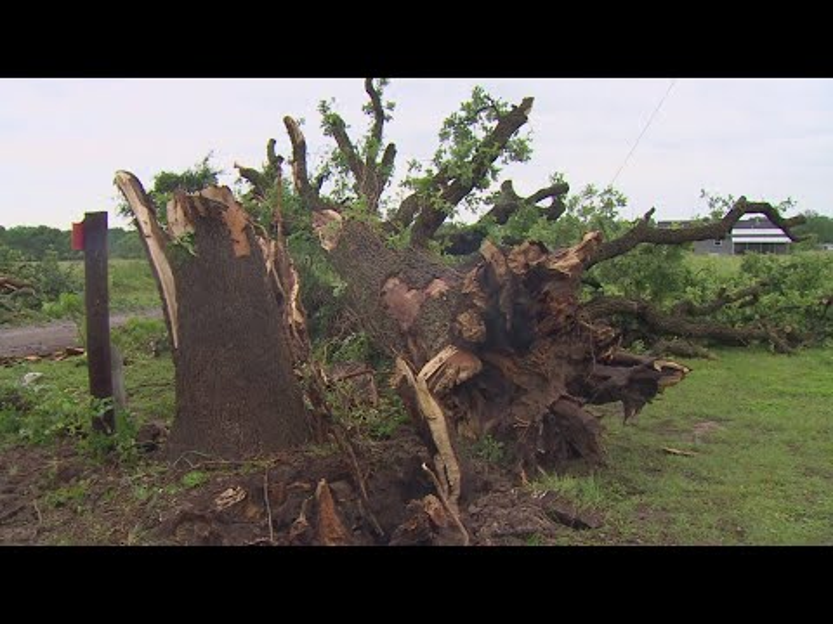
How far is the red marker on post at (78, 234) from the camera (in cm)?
552.0
